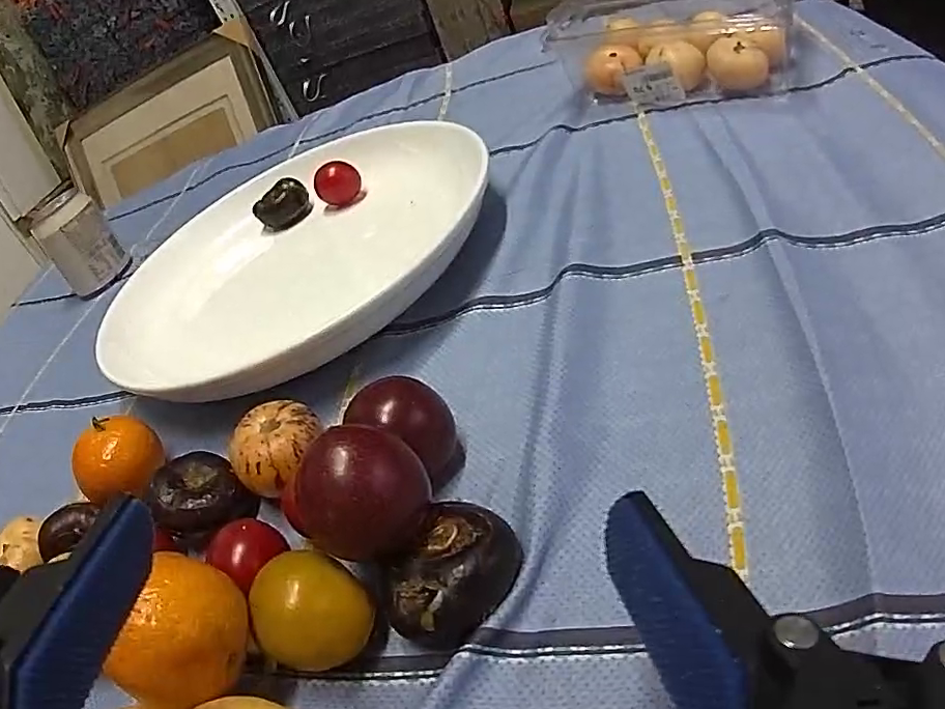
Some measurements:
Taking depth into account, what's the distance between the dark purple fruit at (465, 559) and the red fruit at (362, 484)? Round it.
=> approx. 0.04 m
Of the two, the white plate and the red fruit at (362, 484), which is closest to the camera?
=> the red fruit
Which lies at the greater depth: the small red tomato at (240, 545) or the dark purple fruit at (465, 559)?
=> the small red tomato
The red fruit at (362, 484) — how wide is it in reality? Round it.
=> approx. 0.04 m
